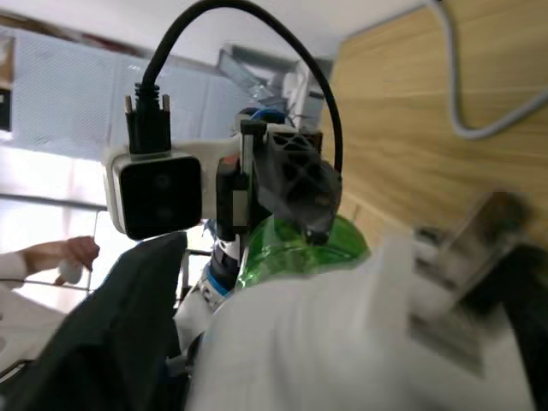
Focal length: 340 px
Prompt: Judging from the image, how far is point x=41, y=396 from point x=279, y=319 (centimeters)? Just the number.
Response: 5.6

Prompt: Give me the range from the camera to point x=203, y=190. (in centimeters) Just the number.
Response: 20.8

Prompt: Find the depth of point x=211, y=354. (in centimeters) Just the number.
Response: 9.4

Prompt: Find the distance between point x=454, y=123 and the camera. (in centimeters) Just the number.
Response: 31.4

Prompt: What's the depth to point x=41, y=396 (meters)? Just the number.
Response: 0.051

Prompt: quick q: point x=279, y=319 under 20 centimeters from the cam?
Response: Yes

